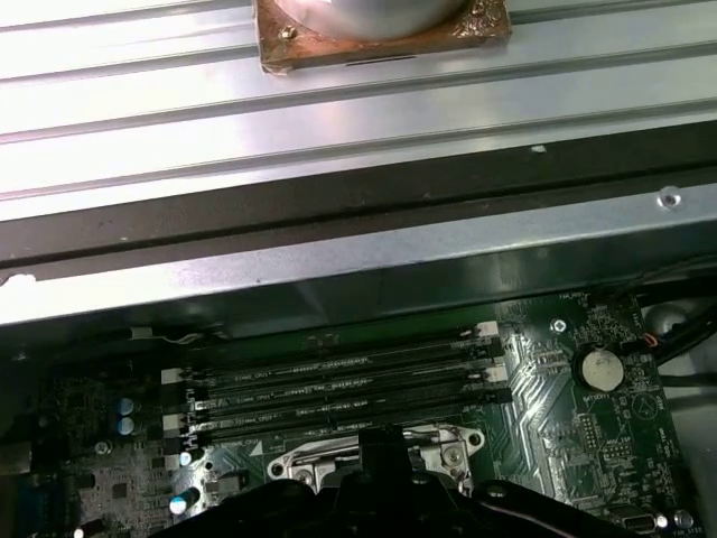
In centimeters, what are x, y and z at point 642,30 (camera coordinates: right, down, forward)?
(18.2, -15.5, 28.0)

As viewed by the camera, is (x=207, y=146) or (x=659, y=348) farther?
(x=207, y=146)

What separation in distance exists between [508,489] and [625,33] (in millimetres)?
300

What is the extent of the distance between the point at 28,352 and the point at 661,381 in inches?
10.90

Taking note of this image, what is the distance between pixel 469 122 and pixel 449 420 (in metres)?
0.172

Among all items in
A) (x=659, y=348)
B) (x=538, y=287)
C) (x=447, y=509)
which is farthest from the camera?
(x=659, y=348)

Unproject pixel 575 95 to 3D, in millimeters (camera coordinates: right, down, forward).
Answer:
(134, -109, 269)

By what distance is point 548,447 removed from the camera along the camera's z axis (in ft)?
0.685

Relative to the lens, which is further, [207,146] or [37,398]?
[207,146]

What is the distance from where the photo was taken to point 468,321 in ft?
0.724

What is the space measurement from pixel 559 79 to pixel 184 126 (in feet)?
0.763

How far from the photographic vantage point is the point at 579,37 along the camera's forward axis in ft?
0.917

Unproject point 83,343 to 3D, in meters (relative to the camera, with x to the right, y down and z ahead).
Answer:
(-0.103, 0.026, 0.166)

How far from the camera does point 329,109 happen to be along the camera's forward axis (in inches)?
10.65

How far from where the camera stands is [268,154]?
0.264 m

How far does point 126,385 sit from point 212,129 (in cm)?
15.3

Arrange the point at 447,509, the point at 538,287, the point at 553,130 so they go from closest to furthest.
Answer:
the point at 447,509, the point at 538,287, the point at 553,130

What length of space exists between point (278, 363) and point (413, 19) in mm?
213

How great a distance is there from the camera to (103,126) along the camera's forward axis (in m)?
0.270

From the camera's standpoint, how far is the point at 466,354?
215mm

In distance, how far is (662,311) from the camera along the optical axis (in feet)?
0.779

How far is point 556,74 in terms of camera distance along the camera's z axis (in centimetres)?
27.4
